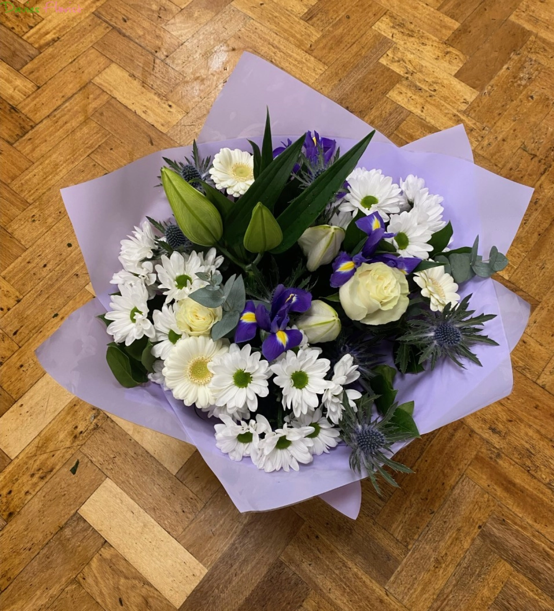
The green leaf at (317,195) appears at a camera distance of 740 millimeters.
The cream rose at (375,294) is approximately 61 millimeters in width.
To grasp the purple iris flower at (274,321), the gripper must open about 78 millimeters.
